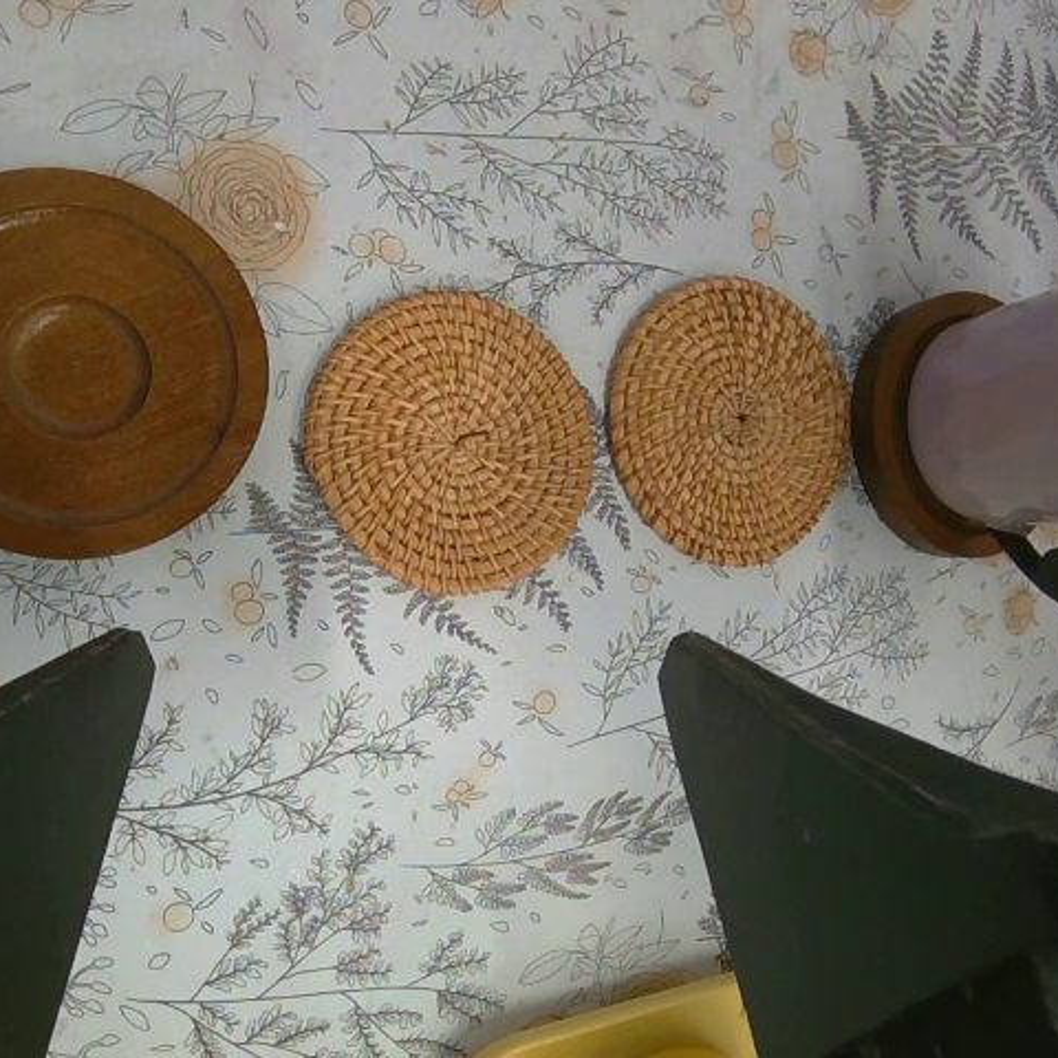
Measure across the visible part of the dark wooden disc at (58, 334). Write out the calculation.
True span ≈ 10.7 cm
Opposite edges: (58, 170), (58, 556)
Span in pixels = 556 − 170 = 386 px
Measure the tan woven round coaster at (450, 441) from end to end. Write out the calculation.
True span ≈ 9.8 cm
Opposite edges: (346, 336), (558, 548)
Span in pixels = √((558 − 346)² + (548 − 336)²) = 300 px
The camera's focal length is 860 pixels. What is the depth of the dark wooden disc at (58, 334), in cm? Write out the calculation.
Distance = focal length × true span ÷ span in pixels = 860 × 10.7 ÷ 386 = 23.8 cm
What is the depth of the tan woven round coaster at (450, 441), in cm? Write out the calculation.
Distance = focal length × true span ÷ span in pixels = 860 × 9.8 ÷ 300 = 28.1 cm
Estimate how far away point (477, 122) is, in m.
0.29
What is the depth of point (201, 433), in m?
0.25
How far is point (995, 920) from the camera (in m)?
0.07
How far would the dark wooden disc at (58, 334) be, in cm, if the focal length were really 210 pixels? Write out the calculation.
Distance = focal length × true span ÷ span in pixels = 210 × 10.7 ÷ 386 = 5.8 cm
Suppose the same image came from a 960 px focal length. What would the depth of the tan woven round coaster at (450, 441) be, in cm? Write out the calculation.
Distance = focal length × true span ÷ span in pixels = 960 × 9.8 ÷ 300 = 31.4 cm
